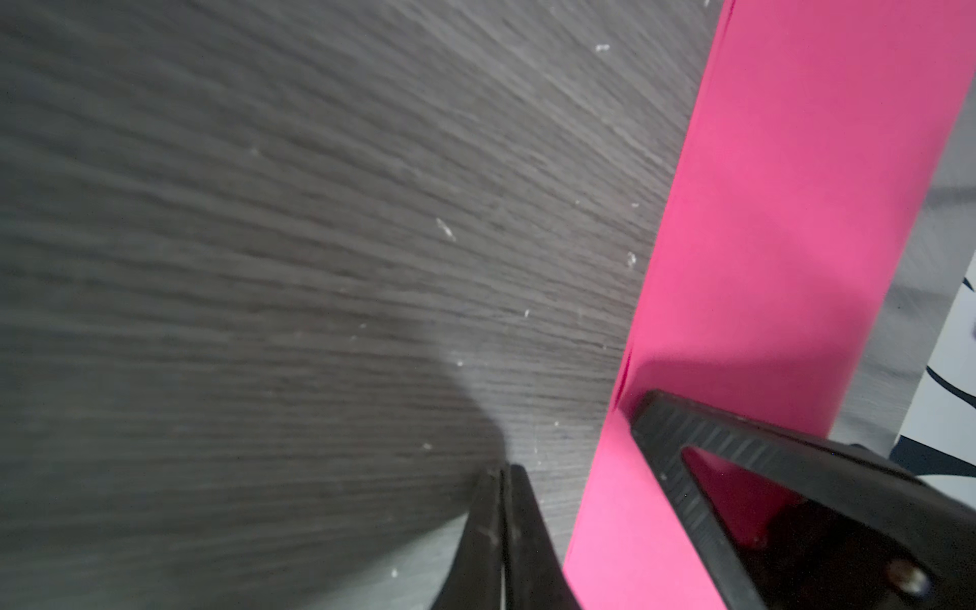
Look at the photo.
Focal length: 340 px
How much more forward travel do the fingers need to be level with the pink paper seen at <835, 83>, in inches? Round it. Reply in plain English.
The gripper's remaining advance to be level with the pink paper seen at <835, 83> is 3 in.
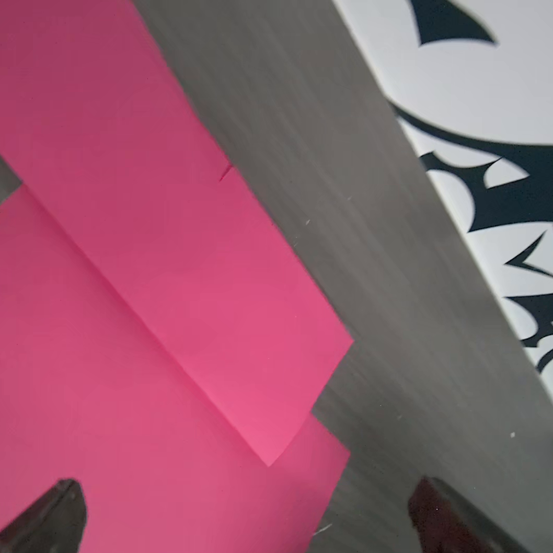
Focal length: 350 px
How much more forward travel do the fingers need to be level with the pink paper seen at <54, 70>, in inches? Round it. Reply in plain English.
The gripper's remaining advance to be level with the pink paper seen at <54, 70> is 6 in.
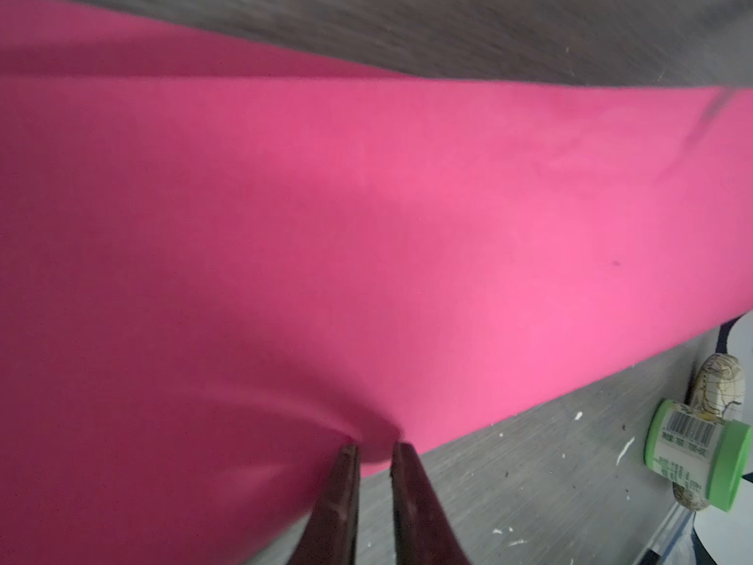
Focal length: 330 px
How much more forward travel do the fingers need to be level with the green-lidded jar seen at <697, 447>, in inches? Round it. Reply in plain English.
The gripper's remaining advance to be level with the green-lidded jar seen at <697, 447> is 5 in.
